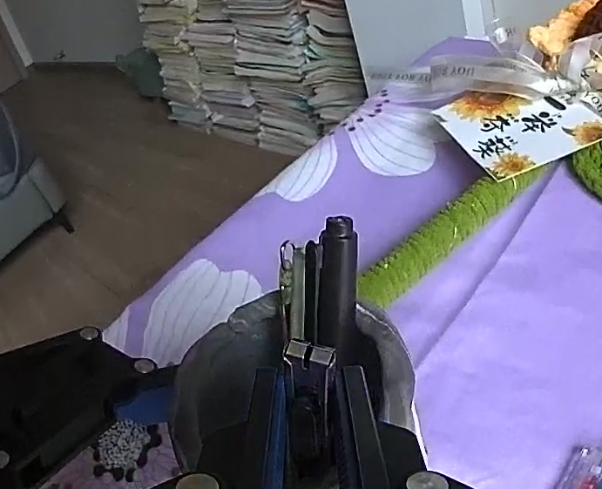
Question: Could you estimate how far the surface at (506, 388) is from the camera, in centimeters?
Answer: About 22.4 centimeters

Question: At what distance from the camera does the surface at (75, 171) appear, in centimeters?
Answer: About 177.1 centimeters

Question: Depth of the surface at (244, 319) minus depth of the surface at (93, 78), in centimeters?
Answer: About -240.7 centimeters

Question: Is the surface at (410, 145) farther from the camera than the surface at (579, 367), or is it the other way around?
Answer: The surface at (410, 145)

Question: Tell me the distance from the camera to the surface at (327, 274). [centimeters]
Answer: About 14.1 centimeters

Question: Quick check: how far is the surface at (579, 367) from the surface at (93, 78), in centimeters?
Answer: About 280.7 centimeters

